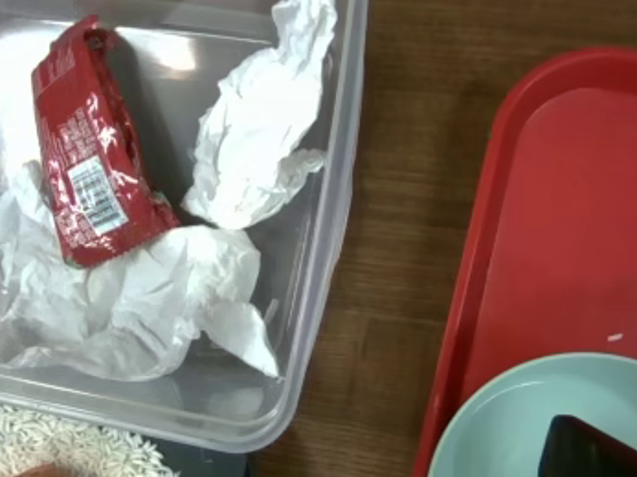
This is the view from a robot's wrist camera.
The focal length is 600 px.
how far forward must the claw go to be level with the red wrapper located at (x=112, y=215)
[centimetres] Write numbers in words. seventeen centimetres
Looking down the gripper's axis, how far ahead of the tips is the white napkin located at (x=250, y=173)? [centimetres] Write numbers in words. seventeen centimetres
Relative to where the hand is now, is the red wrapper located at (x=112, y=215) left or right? left
